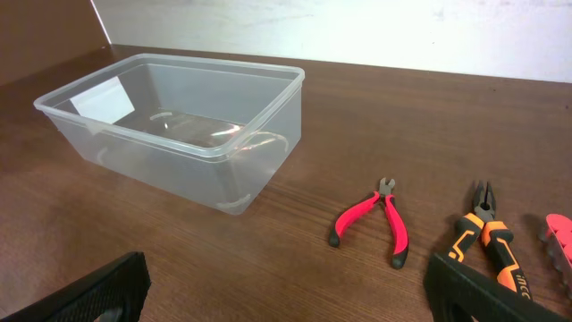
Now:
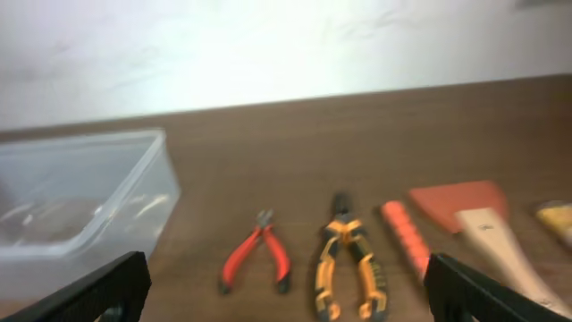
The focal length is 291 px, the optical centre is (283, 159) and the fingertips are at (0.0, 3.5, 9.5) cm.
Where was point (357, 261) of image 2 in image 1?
[498, 267]
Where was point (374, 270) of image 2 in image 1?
[519, 285]
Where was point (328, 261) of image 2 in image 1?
[457, 254]
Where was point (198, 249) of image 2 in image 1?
[311, 195]
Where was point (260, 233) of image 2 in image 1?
[379, 199]
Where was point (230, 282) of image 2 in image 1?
[340, 236]
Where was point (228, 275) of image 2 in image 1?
[340, 229]
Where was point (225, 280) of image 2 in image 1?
[337, 233]
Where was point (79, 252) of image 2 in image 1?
[217, 161]
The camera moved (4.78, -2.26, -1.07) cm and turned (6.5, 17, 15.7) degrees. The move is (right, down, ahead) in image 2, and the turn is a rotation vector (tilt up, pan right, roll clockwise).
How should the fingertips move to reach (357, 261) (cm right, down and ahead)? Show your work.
In image 1: (498, 267)
Lens distortion: small
Corrected for the turn = (498, 267) rotated by (-6.5, -17, -15.7) degrees = (413, 240)
Parallax in x = 413 − 357 = 56 px
Pixels from centre = 413 − 283 = 130 px
Depth = (focal length × move right − pixels from centre × move ahead) / parallax = (291 × 4.78 − 130 × (-1.07)) / 56 = (1390.98 − (-139.1)) / 56 = 1530.08 / 56 = 27.3 cm
Right of the camera = (x − centre x) × depth / focal length = (357 − 283) × 27.3 / 291 = 6.9 cm
Down from the camera = (y − centre y) × depth / focal length = (261 − 159) × 27.3 / 291 = 9.6 cm
Offset = (right, down, depth) − fingertips = (6.9, 9.6, 27.3) − (0.0, 3.5, 9.5) = (6.9, 6.1, 17.8) cm
Would the fingertips close on that exact spot? no
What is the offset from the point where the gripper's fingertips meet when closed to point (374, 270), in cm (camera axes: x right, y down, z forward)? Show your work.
In image 1: (519, 285)
Lens distortion: small
Corrected for the turn = (519, 285) rotated by (-6.5, -17, -15.7) degrees = (432, 249)
Parallax in x = 432 − 374 = 58 px
Pixels from centre = 432 − 283 = 149 px
Depth = (focal length × move right − pixels from centre × move ahead) / parallax = (291 × 4.78 − 149 × (-1.07)) / 58 = (1390.98 − (-159.43)) / 58 = 1550.41 / 58 = 26.7 cm
Right of the camera = (x − centre x) × depth / focal length = (374 − 283) × 26.7 / 291 = 8.3 cm
Down from the camera = (y − centre y) × depth / focal length = (270 − 159) × 26.7 / 291 = 10.2 cm
Offset = (right, down, depth) − fingertips = (8.3, 10.2, 26.7) − (0.0, 3.5, 9.5) = (8.3, 6.7, 17.2) cm
Would the fingertips close on that exact spot? no
